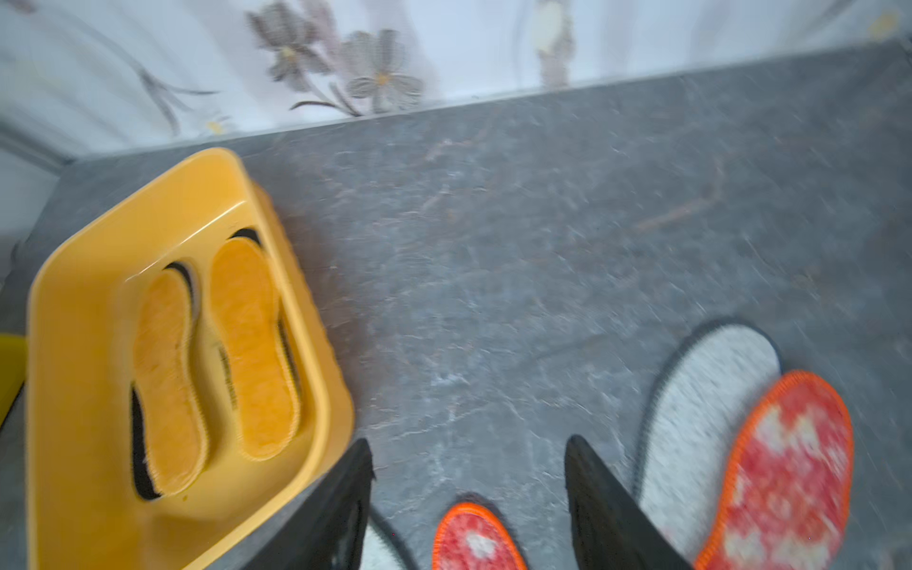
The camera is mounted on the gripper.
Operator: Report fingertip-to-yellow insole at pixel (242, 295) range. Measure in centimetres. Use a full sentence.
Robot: The distance from the fingertips to the yellow insole at pixel (242, 295) is 33.1 cm.
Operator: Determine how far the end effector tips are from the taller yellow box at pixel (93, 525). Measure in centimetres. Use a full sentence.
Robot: The gap from the gripper tips to the taller yellow box is around 37.7 cm.
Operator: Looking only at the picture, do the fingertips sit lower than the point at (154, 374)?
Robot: Yes.
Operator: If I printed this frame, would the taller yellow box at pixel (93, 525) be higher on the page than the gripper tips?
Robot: No.
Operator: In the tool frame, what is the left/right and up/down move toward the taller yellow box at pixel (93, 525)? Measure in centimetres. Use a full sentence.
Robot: To line the gripper up with the taller yellow box at pixel (93, 525) in its own frame, it should move 30.6 cm left and 20.2 cm down.
